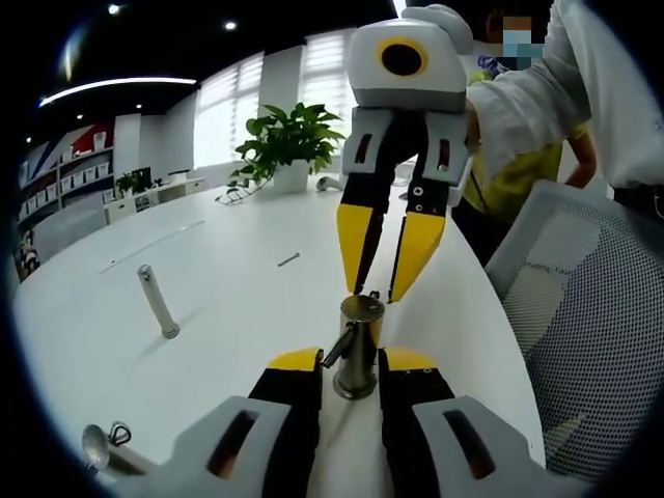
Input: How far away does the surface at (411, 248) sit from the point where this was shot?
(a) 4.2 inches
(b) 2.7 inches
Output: (a)
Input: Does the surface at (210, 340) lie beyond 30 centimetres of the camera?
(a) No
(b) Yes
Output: (a)
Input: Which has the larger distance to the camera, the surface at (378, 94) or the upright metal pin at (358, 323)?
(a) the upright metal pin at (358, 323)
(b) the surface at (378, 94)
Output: (b)
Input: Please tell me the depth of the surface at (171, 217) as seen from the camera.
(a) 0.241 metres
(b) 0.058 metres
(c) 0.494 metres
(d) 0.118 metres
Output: (c)
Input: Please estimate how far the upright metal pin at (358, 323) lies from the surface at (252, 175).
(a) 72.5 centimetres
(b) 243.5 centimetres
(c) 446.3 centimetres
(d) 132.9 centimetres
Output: (a)
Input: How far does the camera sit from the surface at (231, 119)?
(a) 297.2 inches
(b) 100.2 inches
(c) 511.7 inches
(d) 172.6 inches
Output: (b)
